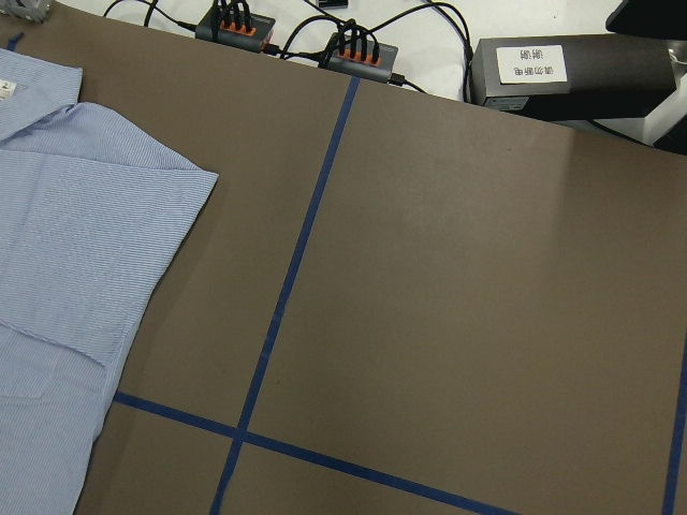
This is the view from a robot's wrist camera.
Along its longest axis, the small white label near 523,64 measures 0.079 m.
